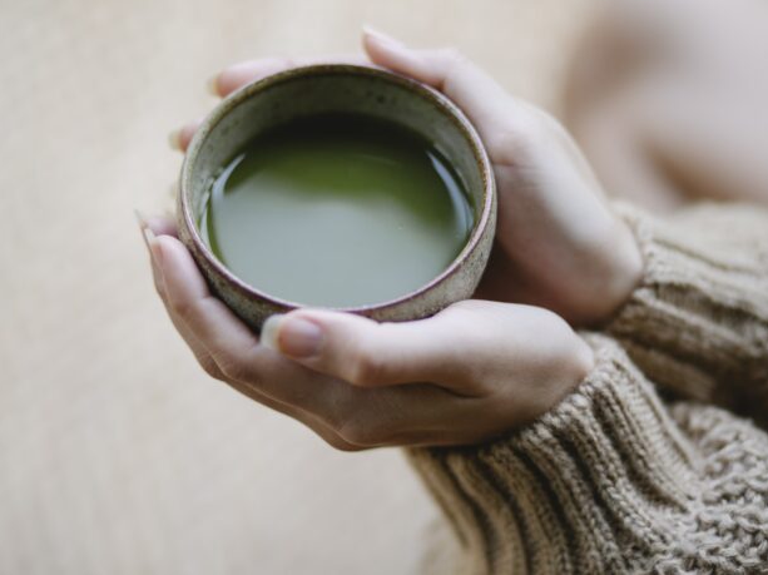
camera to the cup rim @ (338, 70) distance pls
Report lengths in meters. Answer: 0.489 meters
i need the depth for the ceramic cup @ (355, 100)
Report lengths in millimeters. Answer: 503 millimeters
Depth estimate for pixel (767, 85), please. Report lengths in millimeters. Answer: 632 millimeters
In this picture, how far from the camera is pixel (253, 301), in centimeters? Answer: 43.3 centimeters
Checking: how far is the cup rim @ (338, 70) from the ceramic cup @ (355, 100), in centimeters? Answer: 1.7 centimeters
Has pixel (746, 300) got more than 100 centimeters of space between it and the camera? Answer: Nope
